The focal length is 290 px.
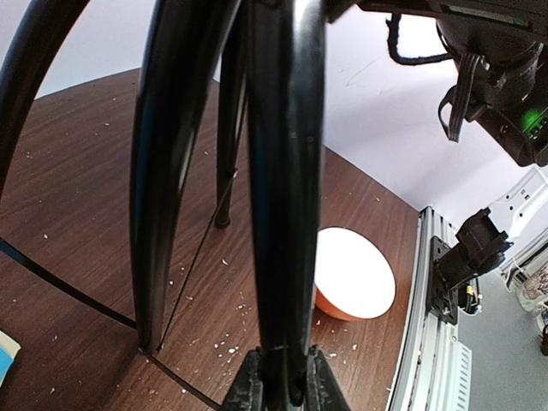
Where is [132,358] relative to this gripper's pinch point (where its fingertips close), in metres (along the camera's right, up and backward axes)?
(-0.132, -0.074, -0.113)

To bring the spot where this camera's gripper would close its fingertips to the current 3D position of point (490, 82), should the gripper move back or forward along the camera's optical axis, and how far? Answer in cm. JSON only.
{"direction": "forward", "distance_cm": 2.4}

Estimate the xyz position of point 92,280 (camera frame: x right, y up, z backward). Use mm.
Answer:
(-186, -65, -234)

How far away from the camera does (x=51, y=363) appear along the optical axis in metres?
0.167

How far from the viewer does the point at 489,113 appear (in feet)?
0.571

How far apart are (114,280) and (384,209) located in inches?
18.33

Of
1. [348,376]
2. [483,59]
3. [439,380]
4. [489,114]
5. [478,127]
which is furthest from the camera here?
[478,127]

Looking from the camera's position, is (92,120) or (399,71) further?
(399,71)

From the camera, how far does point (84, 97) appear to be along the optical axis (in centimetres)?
40.7

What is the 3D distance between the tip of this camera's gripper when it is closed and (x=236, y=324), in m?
0.193

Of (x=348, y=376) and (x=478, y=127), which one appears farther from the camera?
(x=478, y=127)

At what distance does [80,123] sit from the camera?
36.2 cm

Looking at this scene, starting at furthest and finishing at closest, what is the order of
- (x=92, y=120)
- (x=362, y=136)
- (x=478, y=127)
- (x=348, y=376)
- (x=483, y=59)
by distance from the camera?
(x=362, y=136)
(x=478, y=127)
(x=92, y=120)
(x=348, y=376)
(x=483, y=59)

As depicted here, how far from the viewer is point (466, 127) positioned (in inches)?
19.81

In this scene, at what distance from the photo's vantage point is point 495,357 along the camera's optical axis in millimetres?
371

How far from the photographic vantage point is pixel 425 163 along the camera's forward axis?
0.586m

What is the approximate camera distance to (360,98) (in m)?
0.580

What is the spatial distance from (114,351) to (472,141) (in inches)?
27.21

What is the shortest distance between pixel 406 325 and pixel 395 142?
402mm

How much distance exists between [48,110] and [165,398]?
0.465 m

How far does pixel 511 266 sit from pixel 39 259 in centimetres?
90.7

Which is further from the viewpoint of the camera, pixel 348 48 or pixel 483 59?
pixel 348 48

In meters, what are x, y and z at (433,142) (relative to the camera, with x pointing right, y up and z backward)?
(0.329, 0.155, -0.554)

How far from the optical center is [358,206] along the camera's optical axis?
49.9 cm

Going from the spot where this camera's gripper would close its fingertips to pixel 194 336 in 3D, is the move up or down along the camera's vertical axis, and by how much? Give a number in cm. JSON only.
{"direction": "down", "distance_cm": 6.3}

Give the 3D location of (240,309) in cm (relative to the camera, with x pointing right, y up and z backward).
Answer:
(-4.3, -9.9, -28.5)

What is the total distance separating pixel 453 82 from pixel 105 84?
2.283ft
